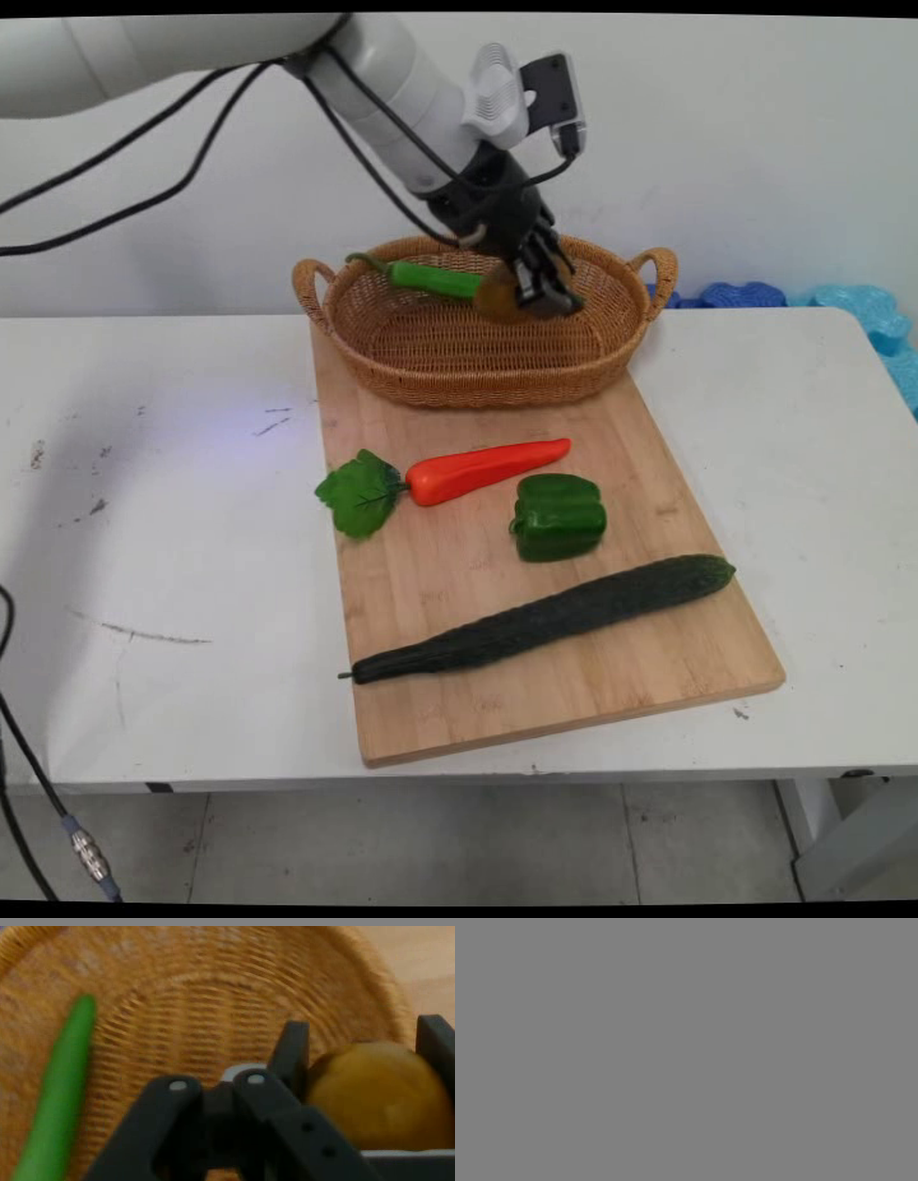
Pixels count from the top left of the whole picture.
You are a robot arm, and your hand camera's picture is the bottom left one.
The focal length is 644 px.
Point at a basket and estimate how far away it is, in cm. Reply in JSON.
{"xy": [183, 988], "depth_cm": 38.7}
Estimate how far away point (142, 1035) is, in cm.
38.6
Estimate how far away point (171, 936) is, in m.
0.383
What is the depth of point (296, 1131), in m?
0.116
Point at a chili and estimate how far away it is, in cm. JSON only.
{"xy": [51, 1127], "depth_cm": 35.2}
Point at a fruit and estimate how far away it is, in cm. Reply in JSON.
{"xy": [381, 1098], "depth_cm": 15.7}
